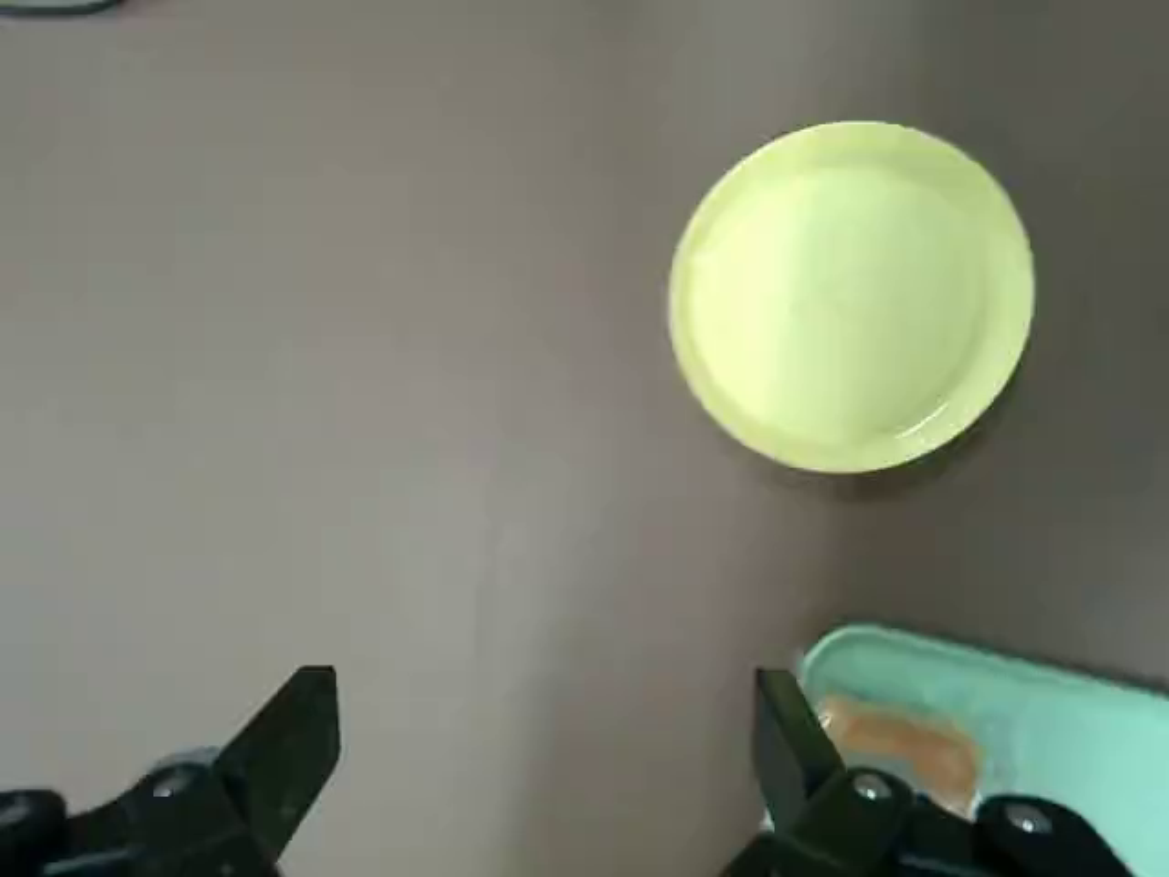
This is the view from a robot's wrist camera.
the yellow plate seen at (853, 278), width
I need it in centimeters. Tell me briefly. The real width of the yellow plate seen at (853, 278) is roughly 19cm.
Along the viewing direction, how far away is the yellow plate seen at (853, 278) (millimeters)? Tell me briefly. The depth of the yellow plate seen at (853, 278) is 388mm.
